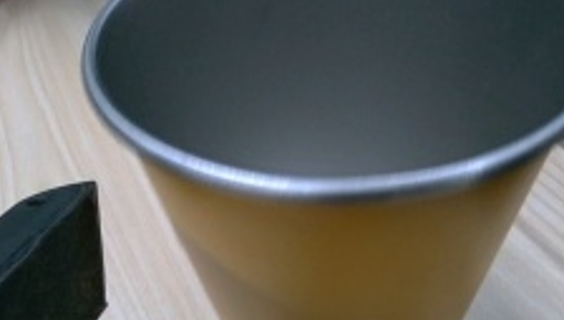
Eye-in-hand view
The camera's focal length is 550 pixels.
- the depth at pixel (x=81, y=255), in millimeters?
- approx. 86 millimeters
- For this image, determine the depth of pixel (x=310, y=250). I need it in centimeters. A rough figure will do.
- approx. 8 centimeters
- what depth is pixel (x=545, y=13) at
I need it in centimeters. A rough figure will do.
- approx. 10 centimeters
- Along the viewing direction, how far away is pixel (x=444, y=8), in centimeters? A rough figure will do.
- approx. 12 centimeters
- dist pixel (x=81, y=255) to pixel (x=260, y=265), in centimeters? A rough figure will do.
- approx. 3 centimeters
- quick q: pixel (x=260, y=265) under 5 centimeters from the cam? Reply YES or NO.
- NO
